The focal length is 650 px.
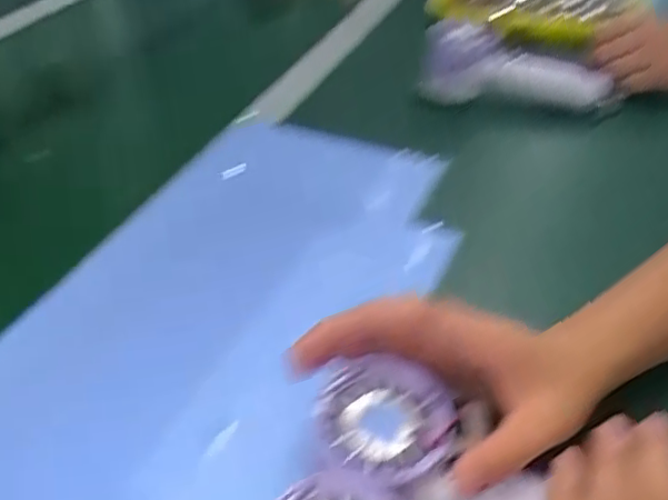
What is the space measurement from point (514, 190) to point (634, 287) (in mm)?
335

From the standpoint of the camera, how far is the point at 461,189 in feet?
2.124

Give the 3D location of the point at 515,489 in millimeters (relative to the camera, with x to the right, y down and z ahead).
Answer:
(83, 109, 294)

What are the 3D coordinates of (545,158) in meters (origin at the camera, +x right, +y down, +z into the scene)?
(0.234, -0.102, 0.717)

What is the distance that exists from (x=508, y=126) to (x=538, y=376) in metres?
0.414

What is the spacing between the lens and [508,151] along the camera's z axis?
2.235 feet

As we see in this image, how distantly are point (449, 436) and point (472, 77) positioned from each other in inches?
17.04

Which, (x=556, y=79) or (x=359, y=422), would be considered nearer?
(x=359, y=422)

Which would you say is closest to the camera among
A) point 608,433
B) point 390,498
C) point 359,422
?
point 608,433

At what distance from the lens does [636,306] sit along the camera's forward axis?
1.202 feet

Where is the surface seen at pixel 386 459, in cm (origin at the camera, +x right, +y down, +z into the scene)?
(2.4, 9.5, 29.3)

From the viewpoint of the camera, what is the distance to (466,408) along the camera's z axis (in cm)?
32.2

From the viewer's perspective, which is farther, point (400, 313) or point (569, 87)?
point (569, 87)

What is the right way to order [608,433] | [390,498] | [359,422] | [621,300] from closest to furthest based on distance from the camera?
[608,433]
[390,498]
[359,422]
[621,300]

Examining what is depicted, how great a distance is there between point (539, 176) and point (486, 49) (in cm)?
16.1

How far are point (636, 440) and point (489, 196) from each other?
0.466 metres

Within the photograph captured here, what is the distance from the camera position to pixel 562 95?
0.700 m

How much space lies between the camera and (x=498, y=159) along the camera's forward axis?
67.4cm

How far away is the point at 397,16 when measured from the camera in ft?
2.865

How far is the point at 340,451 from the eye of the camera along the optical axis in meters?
0.292

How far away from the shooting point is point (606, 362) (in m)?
0.338

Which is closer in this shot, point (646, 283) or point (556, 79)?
point (646, 283)

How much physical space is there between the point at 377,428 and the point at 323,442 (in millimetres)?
27
